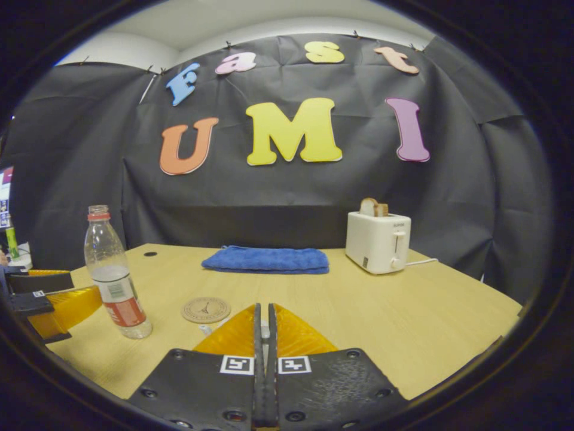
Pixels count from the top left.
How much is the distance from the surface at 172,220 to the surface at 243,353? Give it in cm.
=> Approximately 85.5 cm.
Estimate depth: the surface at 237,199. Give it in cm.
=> Approximately 72.4 cm.
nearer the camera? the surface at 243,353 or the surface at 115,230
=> The surface at 243,353.
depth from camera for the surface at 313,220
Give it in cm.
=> Approximately 69.6 cm.
